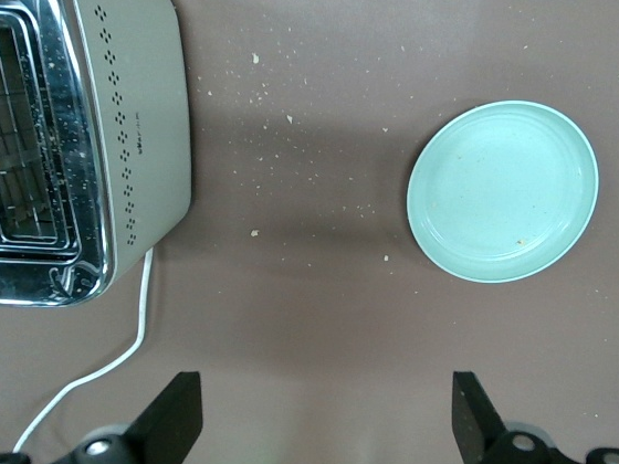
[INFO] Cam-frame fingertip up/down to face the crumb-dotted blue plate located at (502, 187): Up.
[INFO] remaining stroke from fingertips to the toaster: 117mm.
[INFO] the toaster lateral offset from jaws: Left: 158mm.
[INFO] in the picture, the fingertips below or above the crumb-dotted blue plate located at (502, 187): Below.
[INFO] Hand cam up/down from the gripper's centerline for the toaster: Up.
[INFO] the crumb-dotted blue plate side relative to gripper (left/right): Right.
